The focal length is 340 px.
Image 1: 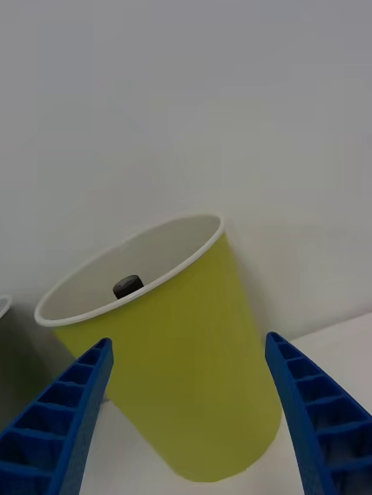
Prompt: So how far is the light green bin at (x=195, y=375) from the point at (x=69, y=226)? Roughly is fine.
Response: about 10 inches

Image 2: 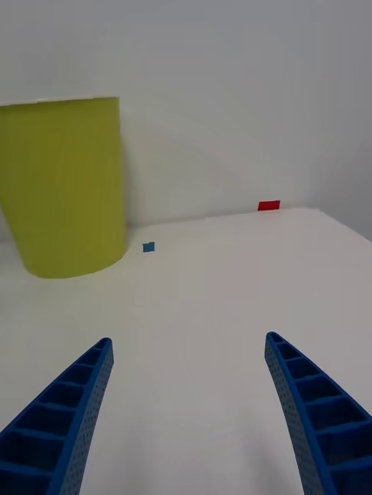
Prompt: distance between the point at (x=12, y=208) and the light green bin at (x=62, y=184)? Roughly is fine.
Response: about 3 inches

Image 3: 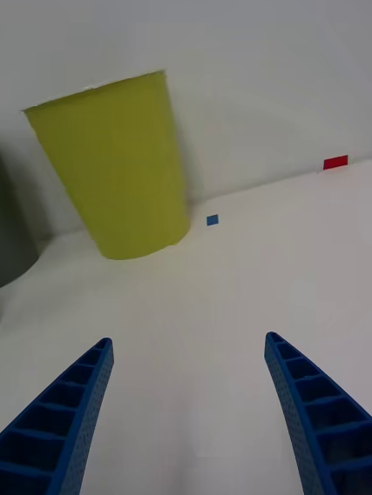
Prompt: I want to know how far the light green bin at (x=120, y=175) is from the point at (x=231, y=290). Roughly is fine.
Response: about 8 inches

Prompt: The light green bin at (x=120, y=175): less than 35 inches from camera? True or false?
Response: true

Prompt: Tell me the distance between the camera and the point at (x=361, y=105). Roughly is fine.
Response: about 22 inches

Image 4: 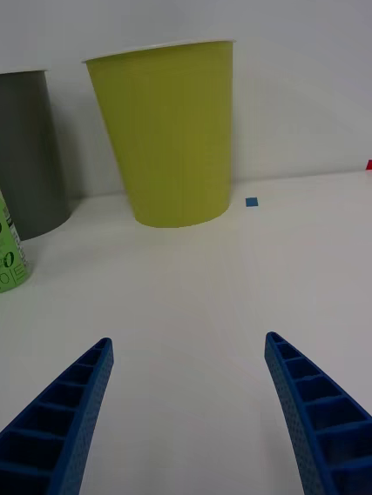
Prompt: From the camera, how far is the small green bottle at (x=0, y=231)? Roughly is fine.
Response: about 15 inches

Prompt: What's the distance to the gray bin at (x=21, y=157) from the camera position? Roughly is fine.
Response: about 19 inches

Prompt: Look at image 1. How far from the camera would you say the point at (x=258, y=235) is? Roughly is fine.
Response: about 17 inches

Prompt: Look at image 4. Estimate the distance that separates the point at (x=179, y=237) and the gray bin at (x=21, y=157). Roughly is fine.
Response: about 10 inches

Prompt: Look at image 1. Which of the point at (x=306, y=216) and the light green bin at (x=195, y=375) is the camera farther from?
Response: the point at (x=306, y=216)

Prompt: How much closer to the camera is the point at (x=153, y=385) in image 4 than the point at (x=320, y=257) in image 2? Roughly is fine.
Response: 9 inches

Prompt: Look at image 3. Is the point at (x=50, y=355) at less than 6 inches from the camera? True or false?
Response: false

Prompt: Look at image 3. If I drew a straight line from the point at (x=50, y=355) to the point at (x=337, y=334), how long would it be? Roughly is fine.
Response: about 11 inches

